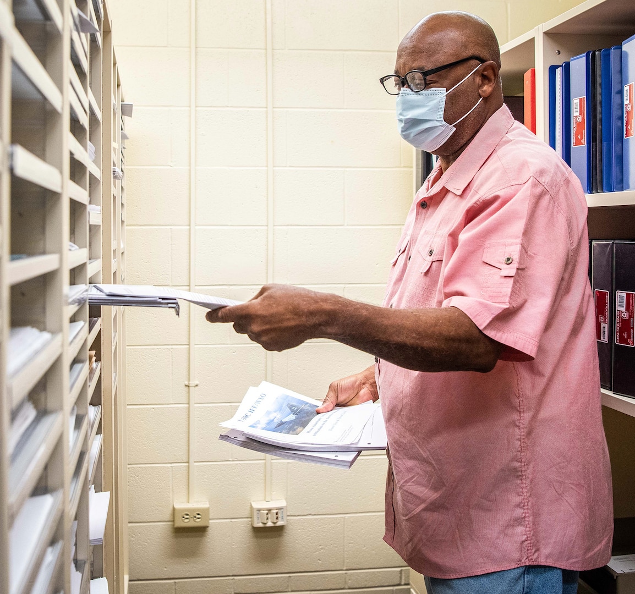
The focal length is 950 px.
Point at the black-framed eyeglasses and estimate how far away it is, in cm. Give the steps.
Pixel: (417, 77)
Opposite edges: (384, 87), (486, 60)
Apparent size = sqrt((486 - 384)**2 + (87 - 60)**2) = 106 px
Real size ~ 17.5 cm
Distance from the camera = focal length * real size / apparent size = 950 * 17.5 / 106 = 156.8 cm
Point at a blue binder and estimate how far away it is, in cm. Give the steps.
Pixel: (611, 120)
Opposite edges: (613, 47), (613, 190)
Apparent size = 190 - 47 = 143 px
Real size ~ 25.2 cm
Distance from the camera = focal length * real size / apparent size = 950 * 25.2 / 143 = 167.4 cm
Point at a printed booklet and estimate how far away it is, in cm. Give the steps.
Pixel: (304, 427)
Opposite edges: (222, 423), (386, 436)
Apparent size = sqrt((386 - 222)**2 + (436 - 423)**2) = 165 px
Real size ~ 27.8 cm
Distance from the camera = focal length * real size / apparent size = 950 * 27.8 / 165 = 160.1 cm
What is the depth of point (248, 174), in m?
2.39
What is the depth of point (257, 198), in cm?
240.0
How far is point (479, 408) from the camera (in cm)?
142.9
